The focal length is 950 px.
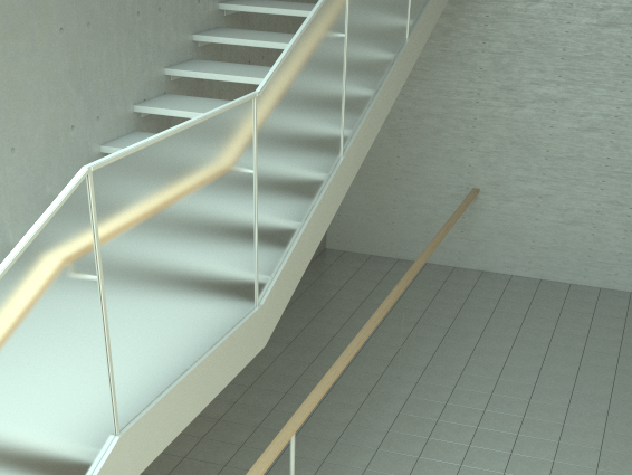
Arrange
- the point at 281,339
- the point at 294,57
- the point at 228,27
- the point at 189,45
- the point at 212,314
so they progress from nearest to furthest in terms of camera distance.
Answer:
the point at 212,314 < the point at 294,57 < the point at 189,45 < the point at 228,27 < the point at 281,339

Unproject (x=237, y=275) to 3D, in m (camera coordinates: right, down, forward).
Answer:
(-0.39, 0.18, 4.87)

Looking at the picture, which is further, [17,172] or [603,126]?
[603,126]

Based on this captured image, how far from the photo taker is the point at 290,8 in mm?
8109

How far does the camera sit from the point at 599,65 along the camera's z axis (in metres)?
10.2

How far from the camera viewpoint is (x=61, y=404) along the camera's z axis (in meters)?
3.39

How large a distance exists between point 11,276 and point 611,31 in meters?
8.18

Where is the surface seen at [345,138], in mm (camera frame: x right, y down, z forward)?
(182, -563, 6368)

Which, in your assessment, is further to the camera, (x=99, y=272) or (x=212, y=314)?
(x=212, y=314)

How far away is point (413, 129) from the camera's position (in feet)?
35.9

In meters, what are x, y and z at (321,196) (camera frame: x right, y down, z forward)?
(0.03, -0.22, 5.99)

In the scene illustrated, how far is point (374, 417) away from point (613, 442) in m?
1.89

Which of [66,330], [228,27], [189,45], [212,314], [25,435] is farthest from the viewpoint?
[228,27]

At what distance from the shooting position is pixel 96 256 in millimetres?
3571

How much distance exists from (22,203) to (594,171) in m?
6.45

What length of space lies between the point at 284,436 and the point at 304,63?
1.93 meters

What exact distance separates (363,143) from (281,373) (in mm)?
2404

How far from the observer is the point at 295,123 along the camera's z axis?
5455 millimetres

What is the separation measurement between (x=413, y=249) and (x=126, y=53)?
16.7 feet

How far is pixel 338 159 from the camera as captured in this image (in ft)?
20.6

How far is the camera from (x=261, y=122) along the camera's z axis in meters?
4.99

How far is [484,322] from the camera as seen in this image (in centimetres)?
961

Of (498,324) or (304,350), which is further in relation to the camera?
(498,324)
